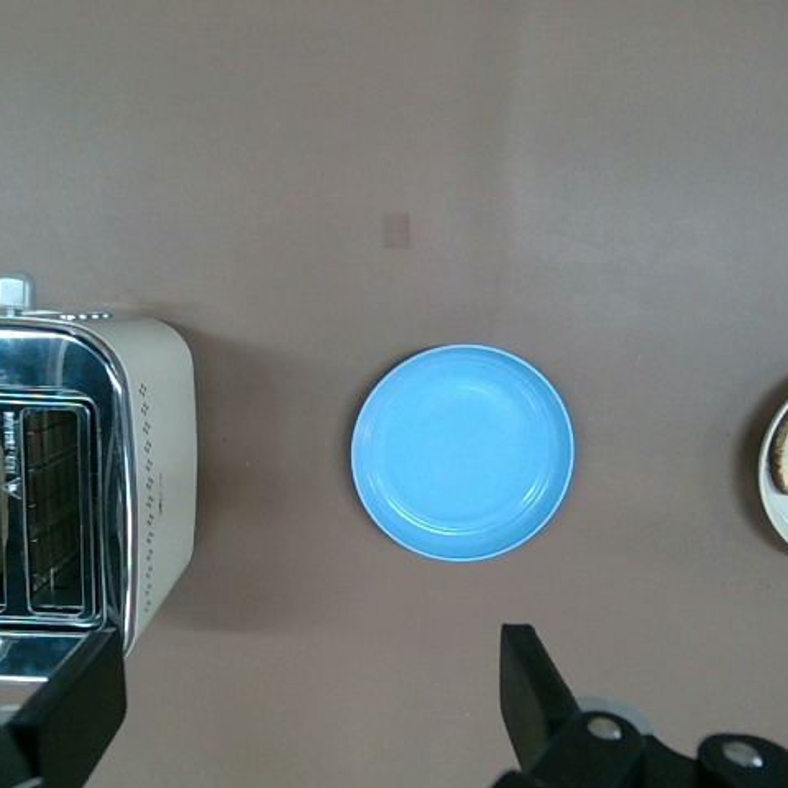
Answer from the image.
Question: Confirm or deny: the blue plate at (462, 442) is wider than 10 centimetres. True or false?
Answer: true

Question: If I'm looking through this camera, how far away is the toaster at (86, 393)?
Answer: 39.8 centimetres

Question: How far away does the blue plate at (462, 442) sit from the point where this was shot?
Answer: 58.5 centimetres

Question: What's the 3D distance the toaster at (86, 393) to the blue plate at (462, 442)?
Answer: 32.8 centimetres

